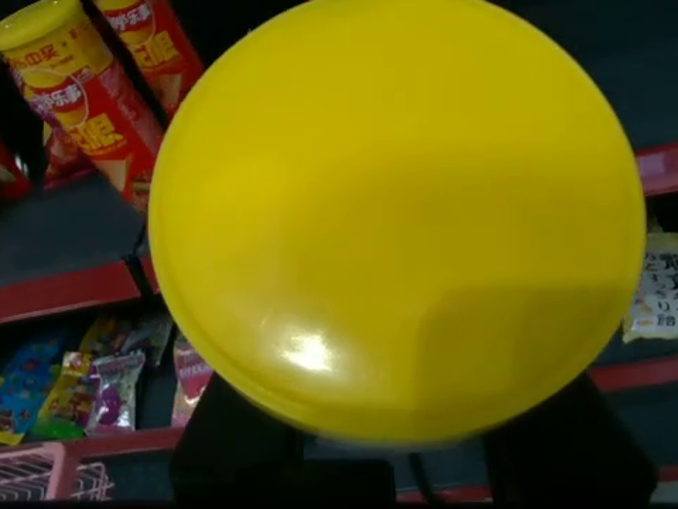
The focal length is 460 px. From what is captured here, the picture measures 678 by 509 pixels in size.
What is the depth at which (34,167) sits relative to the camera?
2.155ft

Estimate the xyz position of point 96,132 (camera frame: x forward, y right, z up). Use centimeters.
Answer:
(36.7, -19.0, 9.6)

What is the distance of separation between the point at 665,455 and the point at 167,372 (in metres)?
0.990

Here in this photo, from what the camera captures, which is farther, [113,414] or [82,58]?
[113,414]

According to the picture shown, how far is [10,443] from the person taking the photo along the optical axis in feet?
2.841

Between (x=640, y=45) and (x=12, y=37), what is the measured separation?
1.756ft

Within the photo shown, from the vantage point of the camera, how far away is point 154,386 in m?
0.864

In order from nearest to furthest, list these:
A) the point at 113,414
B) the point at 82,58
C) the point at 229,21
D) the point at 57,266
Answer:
the point at 82,58, the point at 57,266, the point at 229,21, the point at 113,414

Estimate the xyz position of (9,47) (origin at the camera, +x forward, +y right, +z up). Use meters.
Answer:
(0.317, -0.222, 0.140)

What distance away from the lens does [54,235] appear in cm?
52.7

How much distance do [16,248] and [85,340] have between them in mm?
508

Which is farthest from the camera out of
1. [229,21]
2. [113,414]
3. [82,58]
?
[113,414]

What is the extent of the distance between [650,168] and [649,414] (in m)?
0.811

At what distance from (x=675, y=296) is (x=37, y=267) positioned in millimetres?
849

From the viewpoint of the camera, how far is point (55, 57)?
0.327 m

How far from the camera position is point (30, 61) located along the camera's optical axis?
0.325 m

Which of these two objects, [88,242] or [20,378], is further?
[20,378]

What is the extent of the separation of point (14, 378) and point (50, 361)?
0.067m

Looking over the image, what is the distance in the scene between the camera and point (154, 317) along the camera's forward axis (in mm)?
971

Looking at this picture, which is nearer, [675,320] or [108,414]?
[675,320]

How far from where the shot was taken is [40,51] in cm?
32.2

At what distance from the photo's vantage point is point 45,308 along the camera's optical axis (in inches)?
19.18

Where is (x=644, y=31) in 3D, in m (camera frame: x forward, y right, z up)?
(0.458, 0.310, 0.225)
